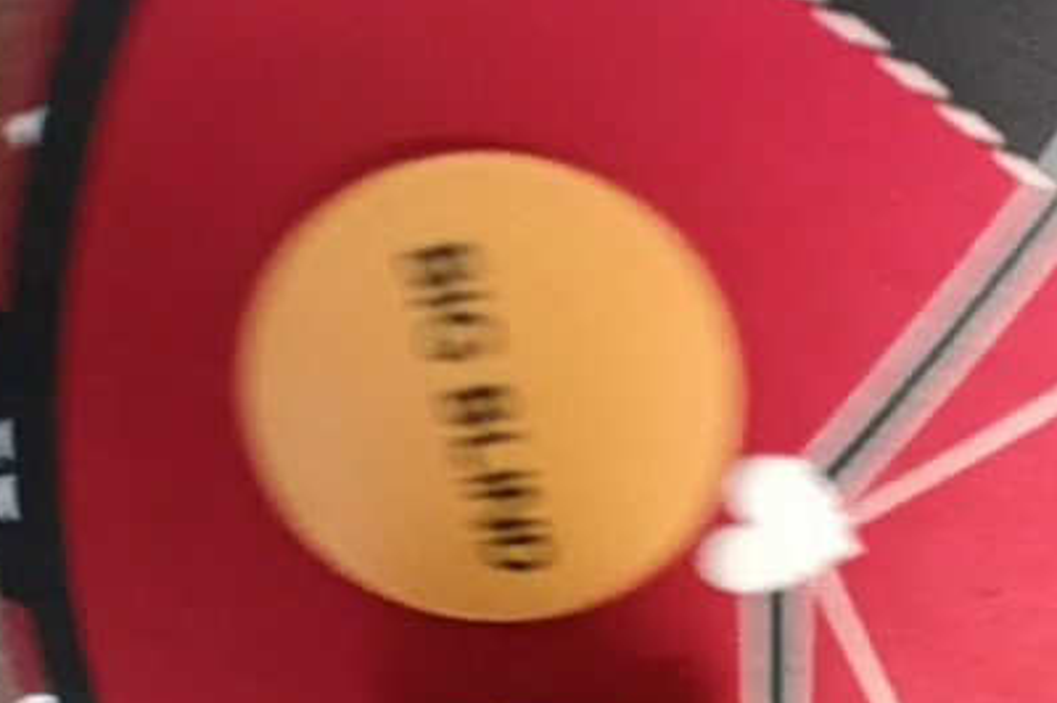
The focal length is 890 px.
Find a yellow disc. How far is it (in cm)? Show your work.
Location: (495, 376)
Endpoints: (239, 387), (741, 387)
Span in the image = 741 − 239 = 502 px
True span ≈ 5.2 cm
Distance from the camera = focal length × true span ÷ span in the image = 890 × 5.2 ÷ 502 = 9.2 cm
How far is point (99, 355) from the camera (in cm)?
9.2
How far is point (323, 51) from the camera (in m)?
0.08
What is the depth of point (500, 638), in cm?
9.7
